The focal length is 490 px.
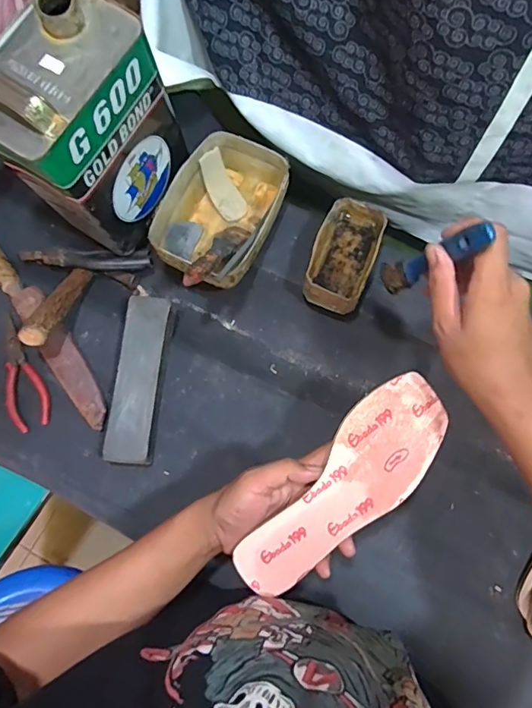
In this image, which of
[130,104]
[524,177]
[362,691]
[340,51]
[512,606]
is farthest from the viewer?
[524,177]

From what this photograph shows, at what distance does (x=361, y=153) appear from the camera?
735 millimetres

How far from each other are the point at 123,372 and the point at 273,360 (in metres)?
0.191

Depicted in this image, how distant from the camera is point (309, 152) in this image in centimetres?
76.8

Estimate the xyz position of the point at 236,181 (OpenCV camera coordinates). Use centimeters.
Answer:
(-3.9, -23.3, 65.2)

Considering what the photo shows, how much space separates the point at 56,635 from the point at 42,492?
0.491 metres

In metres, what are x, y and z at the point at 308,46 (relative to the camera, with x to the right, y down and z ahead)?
(0.056, -0.402, 0.622)

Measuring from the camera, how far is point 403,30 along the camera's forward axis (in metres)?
0.511

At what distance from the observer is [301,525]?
0.446m

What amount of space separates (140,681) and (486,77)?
63.0cm

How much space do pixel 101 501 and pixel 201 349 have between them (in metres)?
0.215

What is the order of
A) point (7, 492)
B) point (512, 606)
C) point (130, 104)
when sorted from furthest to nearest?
point (7, 492), point (512, 606), point (130, 104)

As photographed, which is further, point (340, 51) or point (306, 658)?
point (340, 51)

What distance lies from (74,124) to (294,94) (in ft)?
1.315

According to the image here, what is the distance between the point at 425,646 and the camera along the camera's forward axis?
1.733ft

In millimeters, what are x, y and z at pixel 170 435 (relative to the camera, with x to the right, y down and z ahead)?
(-115, 98, 601)

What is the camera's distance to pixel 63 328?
602mm

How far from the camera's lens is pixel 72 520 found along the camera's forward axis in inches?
58.12

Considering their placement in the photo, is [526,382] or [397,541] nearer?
[526,382]

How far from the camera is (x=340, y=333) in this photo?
637 millimetres

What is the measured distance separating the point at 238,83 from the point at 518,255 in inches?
21.15

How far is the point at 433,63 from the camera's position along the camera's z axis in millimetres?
516

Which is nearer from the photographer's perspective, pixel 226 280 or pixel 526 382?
pixel 526 382
